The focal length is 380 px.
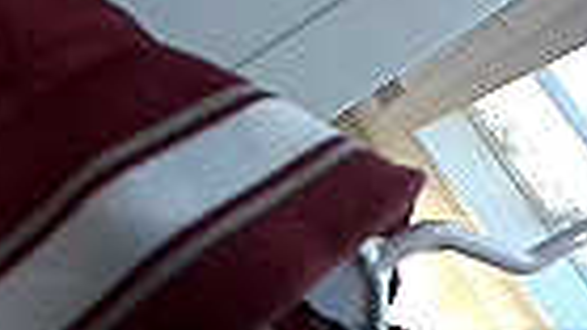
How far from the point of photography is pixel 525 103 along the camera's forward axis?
197.7 cm

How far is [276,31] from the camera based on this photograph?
1.315 ft

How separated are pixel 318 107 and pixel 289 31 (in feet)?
0.282

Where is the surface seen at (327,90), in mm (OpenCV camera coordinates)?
(37, -80, 415)

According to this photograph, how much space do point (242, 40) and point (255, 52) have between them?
18 mm

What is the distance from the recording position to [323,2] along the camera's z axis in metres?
0.401

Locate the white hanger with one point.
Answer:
[487,243]

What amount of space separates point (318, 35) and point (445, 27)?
143 mm

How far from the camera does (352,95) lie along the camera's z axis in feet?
1.382

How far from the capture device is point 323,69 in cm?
41.2

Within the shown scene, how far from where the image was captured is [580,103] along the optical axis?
1.795 metres

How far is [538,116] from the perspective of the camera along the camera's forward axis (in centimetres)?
196.6

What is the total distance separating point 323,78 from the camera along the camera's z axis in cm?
41.3

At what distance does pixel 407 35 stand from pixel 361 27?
0.175 ft

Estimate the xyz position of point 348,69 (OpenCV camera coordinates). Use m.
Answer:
(0.059, -0.103, 0.416)
